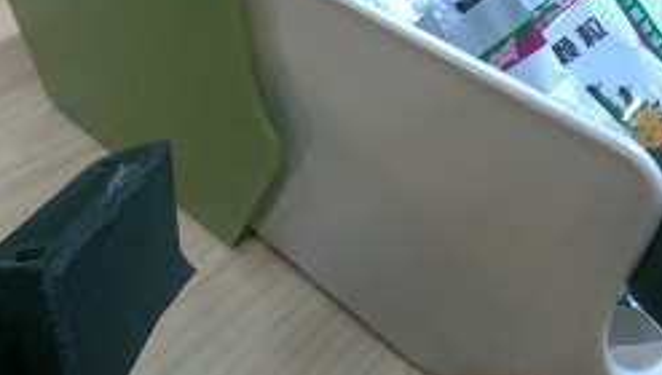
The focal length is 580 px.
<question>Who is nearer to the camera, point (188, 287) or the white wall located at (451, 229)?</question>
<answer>white wall located at (451, 229)</answer>
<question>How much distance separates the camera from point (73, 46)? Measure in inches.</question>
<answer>7.9</answer>
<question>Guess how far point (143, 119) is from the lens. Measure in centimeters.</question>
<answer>19.2</answer>
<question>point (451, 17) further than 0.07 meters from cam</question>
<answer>Yes</answer>
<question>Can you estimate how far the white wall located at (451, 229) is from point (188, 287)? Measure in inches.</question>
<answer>4.7</answer>
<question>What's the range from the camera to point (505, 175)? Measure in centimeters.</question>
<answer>8.8</answer>
